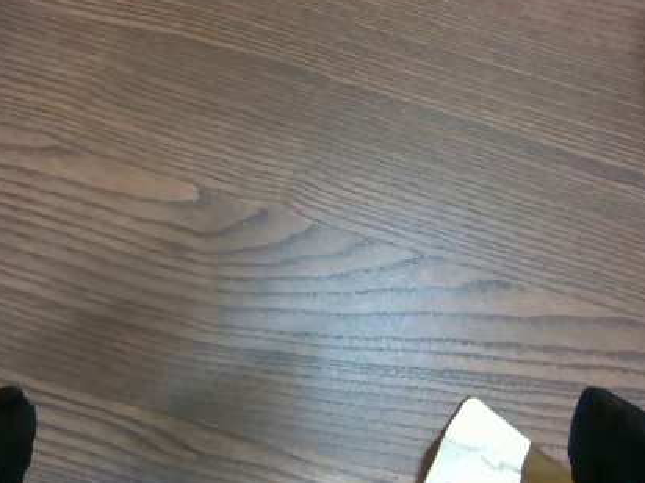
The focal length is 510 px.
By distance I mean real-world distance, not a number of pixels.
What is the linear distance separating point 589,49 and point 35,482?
0.417 m

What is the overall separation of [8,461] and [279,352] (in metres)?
0.196

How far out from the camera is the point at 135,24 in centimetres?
29.9

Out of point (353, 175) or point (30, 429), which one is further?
point (353, 175)

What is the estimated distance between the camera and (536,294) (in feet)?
1.000

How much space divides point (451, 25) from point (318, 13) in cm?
8.7

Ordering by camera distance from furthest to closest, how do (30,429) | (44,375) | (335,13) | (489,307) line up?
(335,13) > (489,307) > (44,375) > (30,429)

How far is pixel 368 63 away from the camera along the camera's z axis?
31.7 centimetres

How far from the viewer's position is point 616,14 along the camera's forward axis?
13.85 inches

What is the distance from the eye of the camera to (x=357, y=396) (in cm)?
27.8

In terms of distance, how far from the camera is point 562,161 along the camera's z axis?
0.324m

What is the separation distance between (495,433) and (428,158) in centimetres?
16.1

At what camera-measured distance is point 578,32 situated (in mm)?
345

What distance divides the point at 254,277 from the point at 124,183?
0.090 metres

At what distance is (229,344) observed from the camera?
0.273m

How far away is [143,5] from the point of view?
0.302m

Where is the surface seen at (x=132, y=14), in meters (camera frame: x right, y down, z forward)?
(-0.115, -0.138, 0.300)

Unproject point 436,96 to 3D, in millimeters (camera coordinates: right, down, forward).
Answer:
(70, -90, 319)

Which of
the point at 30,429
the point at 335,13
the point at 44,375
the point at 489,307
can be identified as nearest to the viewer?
the point at 30,429

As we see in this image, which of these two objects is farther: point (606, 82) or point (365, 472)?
point (606, 82)

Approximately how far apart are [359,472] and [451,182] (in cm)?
17.3

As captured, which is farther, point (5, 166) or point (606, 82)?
point (606, 82)

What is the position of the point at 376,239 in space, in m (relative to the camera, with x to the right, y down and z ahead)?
(0.031, -0.001, 0.296)
